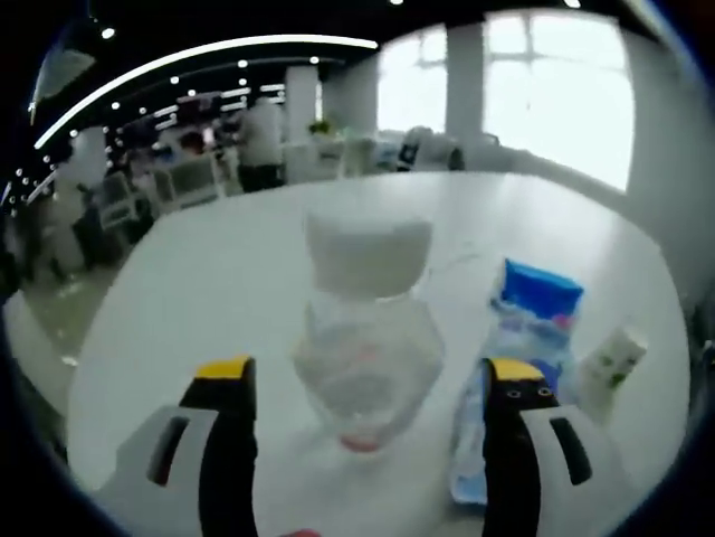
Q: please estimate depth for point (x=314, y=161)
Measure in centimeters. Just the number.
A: 254.7
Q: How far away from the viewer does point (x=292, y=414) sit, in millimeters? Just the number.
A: 157
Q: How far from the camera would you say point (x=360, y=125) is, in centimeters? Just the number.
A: 434.0
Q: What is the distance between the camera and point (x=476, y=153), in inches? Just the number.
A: 48.4
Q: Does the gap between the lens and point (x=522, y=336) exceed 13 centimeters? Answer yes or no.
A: Yes
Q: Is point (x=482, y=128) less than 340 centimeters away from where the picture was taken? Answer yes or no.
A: Yes
